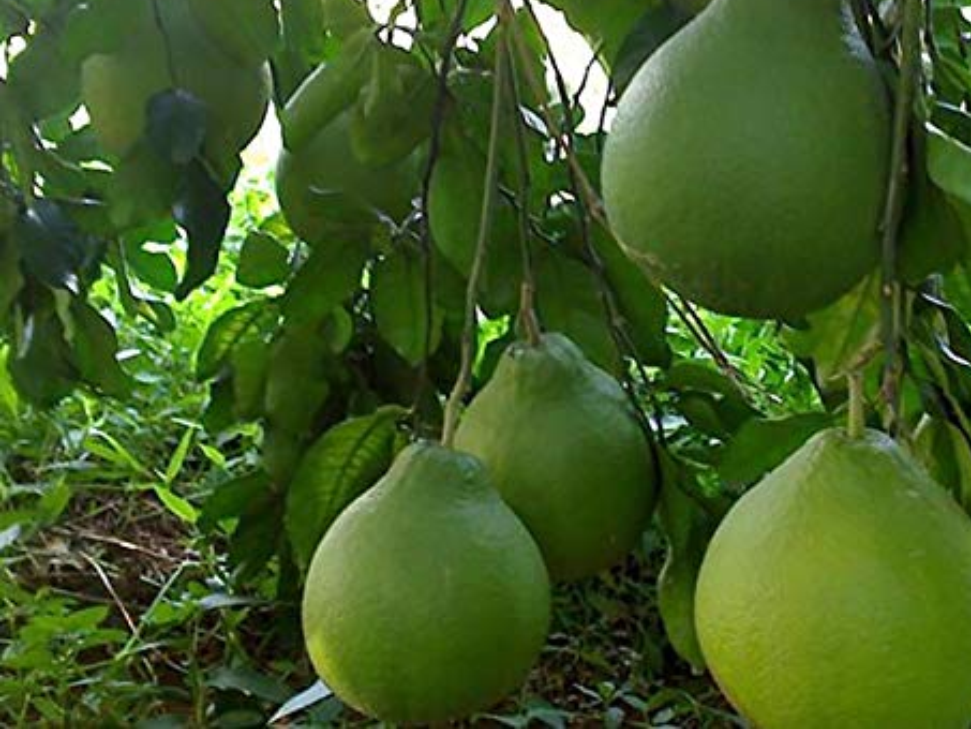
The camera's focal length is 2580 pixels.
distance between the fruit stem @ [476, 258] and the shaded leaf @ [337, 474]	0.2 m.
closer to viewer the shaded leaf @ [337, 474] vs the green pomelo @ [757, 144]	The green pomelo.
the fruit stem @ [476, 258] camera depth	1.5 m.
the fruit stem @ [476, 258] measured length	0.2 m.
